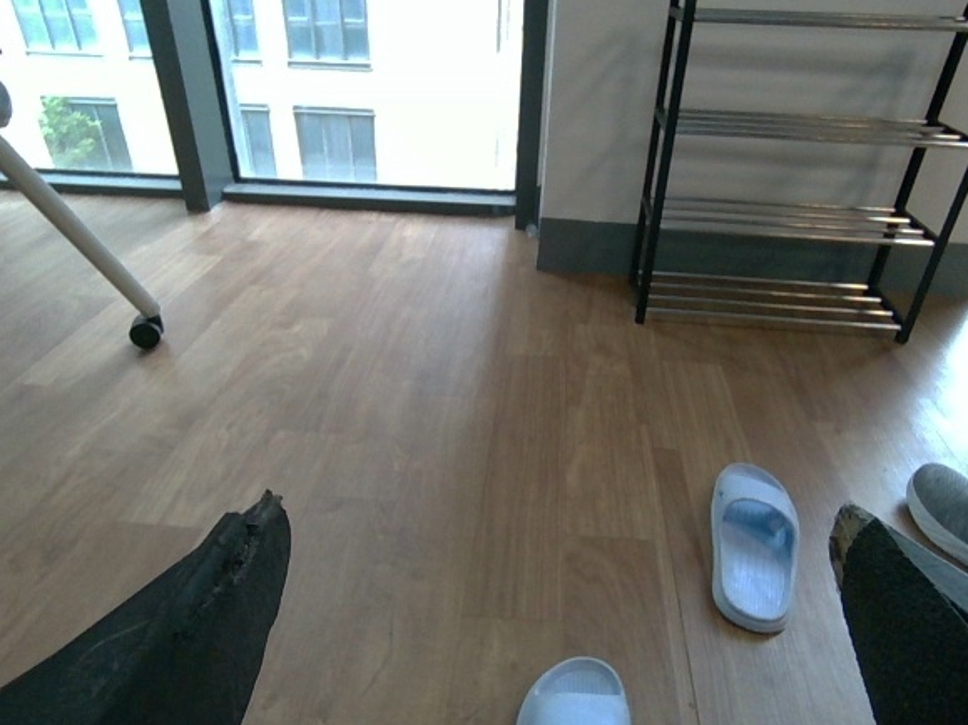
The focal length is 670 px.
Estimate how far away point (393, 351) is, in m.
1.14
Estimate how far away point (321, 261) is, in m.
1.49
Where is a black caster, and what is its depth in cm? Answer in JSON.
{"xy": [144, 329], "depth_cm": 115.0}
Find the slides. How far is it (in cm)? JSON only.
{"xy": [753, 543], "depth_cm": 73.7}
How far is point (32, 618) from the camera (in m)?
0.67
